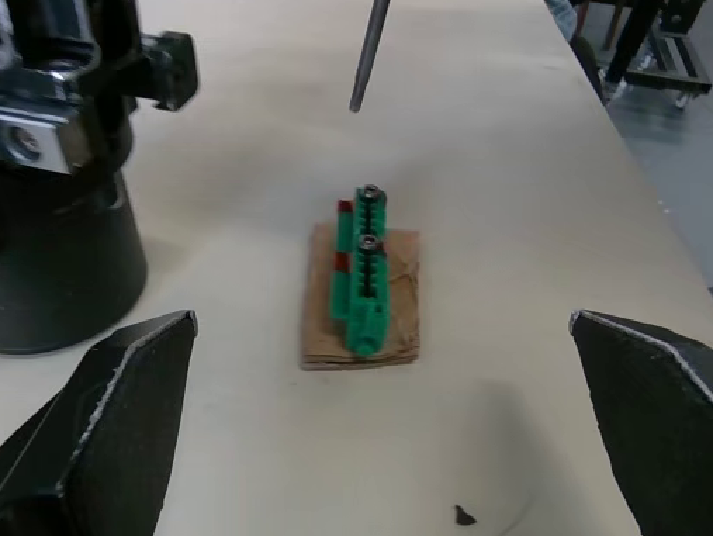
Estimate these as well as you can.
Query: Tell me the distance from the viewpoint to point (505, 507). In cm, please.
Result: Close to 10.4 cm.
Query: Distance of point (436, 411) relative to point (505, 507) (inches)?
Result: The distance is about 0.9 in.
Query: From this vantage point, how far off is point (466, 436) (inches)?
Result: About 4.5 in.
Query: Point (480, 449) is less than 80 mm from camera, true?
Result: No
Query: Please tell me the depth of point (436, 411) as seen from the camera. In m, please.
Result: Close to 0.119 m.
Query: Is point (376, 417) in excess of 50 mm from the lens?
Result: Yes
